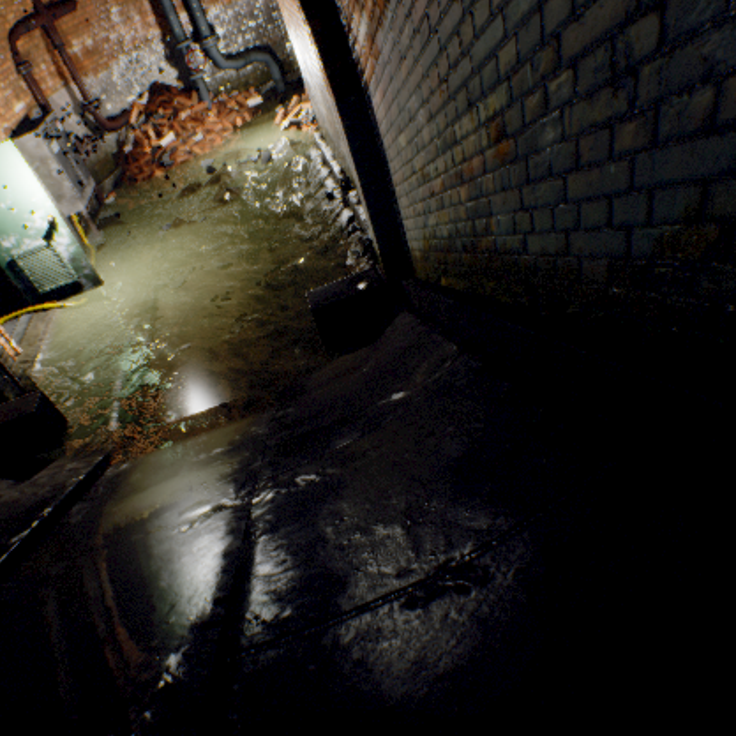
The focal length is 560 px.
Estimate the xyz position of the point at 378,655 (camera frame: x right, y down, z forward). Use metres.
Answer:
(0.02, 0.75, 1.46)

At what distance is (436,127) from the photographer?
2.72 m

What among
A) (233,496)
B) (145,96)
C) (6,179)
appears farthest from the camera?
(145,96)

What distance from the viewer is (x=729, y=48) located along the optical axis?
988 millimetres

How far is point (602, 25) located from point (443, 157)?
155cm

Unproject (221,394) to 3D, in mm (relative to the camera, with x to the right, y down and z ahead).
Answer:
(-1600, 299, 5944)

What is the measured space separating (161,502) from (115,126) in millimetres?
9789

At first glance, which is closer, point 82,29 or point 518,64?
point 518,64

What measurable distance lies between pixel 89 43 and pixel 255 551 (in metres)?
11.8

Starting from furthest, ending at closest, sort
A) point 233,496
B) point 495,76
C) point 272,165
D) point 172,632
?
point 272,165 → point 233,496 → point 172,632 → point 495,76

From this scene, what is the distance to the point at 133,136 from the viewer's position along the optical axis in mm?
11139

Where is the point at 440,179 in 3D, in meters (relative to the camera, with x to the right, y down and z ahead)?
(0.36, -0.97, 2.99)

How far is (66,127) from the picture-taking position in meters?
9.98

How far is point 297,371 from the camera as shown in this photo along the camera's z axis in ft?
18.0

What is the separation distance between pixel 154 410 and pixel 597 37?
5.66 metres

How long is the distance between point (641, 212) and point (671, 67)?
335 mm

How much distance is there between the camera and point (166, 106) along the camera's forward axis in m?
11.5

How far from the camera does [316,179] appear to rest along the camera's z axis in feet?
28.3

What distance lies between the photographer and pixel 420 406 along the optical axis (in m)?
2.84

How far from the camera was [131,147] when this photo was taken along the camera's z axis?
438 inches

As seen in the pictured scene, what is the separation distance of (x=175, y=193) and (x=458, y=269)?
9.10m

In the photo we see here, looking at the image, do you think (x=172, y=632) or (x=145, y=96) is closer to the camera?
(x=172, y=632)

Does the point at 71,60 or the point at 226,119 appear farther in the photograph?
the point at 226,119
